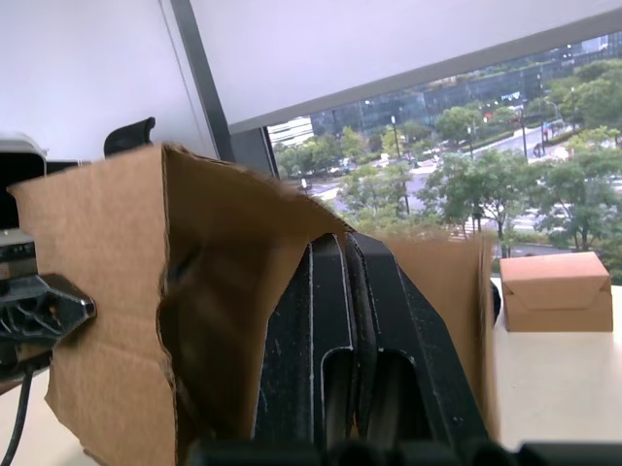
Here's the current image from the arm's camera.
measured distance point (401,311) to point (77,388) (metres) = 0.136
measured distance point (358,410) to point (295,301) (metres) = 0.021
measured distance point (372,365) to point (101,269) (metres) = 0.100
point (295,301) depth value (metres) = 0.070
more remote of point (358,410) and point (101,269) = point (101,269)
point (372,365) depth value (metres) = 0.061
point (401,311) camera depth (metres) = 0.068
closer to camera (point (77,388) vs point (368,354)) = point (368,354)
